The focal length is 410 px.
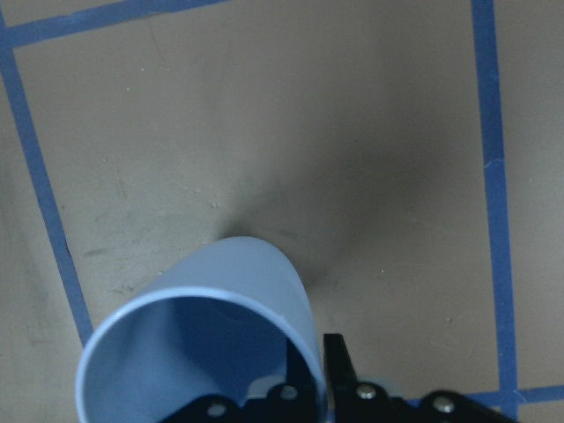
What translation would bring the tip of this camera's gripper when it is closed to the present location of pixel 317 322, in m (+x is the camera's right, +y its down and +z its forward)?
(0.007, 0.004, 0.069)

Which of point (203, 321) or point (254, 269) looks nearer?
point (254, 269)

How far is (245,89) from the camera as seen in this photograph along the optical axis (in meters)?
0.204

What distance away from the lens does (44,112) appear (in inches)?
8.44

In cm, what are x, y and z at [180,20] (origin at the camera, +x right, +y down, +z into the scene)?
(-5.0, -9.3, 19.9)

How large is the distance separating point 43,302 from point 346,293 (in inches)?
6.95

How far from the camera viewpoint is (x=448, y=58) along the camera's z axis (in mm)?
193

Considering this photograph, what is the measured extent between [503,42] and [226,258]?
0.527ft

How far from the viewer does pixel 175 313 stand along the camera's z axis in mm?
199

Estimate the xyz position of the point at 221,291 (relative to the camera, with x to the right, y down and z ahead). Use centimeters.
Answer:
(-2.0, 2.5, 12.9)

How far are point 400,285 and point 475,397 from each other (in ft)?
0.268

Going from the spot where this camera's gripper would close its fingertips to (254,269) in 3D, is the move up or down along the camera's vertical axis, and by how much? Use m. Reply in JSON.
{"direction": "up", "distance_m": 0.035}

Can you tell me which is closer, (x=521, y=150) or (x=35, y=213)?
(x=521, y=150)

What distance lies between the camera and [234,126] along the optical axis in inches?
8.20

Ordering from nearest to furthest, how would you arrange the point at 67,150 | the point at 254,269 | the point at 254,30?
the point at 254,269
the point at 254,30
the point at 67,150

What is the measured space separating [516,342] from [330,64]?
0.179 m

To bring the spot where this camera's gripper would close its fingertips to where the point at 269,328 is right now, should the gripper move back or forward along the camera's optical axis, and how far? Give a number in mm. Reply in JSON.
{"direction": "forward", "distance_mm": 63}

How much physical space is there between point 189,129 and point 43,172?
85 millimetres

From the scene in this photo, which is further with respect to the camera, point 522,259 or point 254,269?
point 522,259

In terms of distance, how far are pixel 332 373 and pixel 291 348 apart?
2.0cm

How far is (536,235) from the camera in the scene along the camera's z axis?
0.209 metres

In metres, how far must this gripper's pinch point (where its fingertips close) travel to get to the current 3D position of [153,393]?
0.068

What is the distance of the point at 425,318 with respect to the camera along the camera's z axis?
22.4 cm

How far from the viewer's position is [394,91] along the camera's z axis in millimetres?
199

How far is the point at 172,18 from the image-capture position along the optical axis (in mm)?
199

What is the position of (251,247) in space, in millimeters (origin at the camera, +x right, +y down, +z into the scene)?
(-15, 17, 192)

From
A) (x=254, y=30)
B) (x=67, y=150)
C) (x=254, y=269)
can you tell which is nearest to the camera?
(x=254, y=269)
